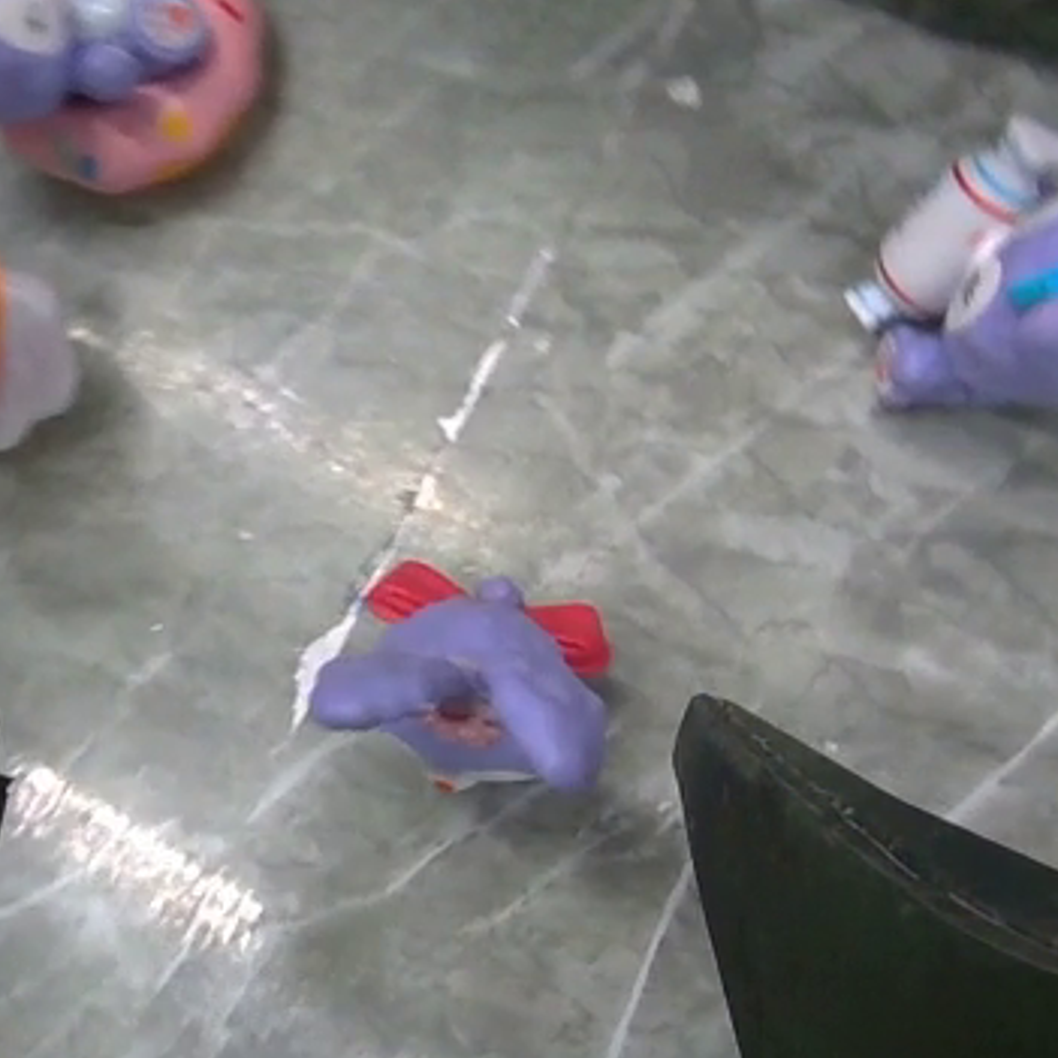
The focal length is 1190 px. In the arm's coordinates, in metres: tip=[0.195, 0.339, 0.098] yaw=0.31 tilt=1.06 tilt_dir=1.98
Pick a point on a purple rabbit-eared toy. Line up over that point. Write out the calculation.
Purple rabbit-eared toy: pixel (31, 16)
Where the gripper would land: (336, 729)
Gap right in the image ≈ -0.068 m
Gap up in the image ≈ 0.134 m
Image right, in the arm's axes = (cos(yaw), sin(yaw)) = (cos(0.31), sin(0.31)) = (0.952, 0.305)
Image up, in the arm's axes = (-sin(yaw), cos(yaw)) = (-0.305, 0.952)
Move = gap right · image right + gap up · image up = -0.068 · (0.952, 0.305) + 0.134 · (-0.305, 0.952) = (-0.106, 0.107) m
Target = tip + move = (0.195, 0.339) + (-0.106, 0.107) = (0.089, 0.446) m
Length of the move = √((-0.106)² + 0.107²) = 0.151 m
Lined up already (within 0.02 m)? 0.151 ≥ 0.02, so no
